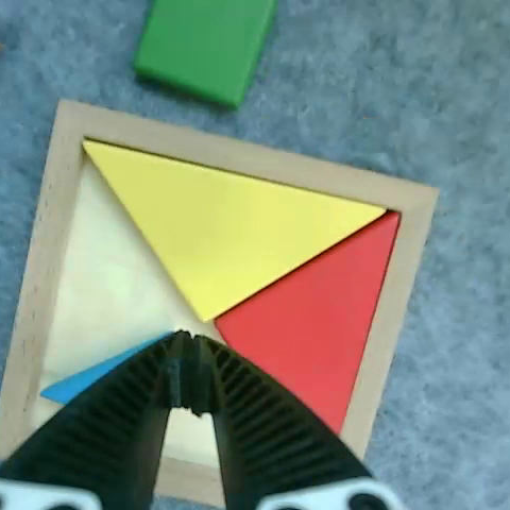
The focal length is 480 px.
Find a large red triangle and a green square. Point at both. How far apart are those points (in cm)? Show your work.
Large red triangle: pixel (317, 318), depth ≈ 15.4 cm
Green square: pixel (205, 41), depth ≈ 14.4 cm
Difference across the image ≈ 9.1 cm
Depth difference = 15.4 − 14.4 = 1.0 cm
Total distance = √(difference across the image² + depth difference²) = √(9.1² + 1.0²) = 9.2 cm
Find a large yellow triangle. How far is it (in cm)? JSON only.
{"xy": [225, 230], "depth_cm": 15.0}
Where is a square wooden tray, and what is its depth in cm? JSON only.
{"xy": [37, 286], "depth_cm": 15.5}
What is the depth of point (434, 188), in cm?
15.1
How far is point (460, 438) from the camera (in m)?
0.168
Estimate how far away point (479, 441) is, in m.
0.168
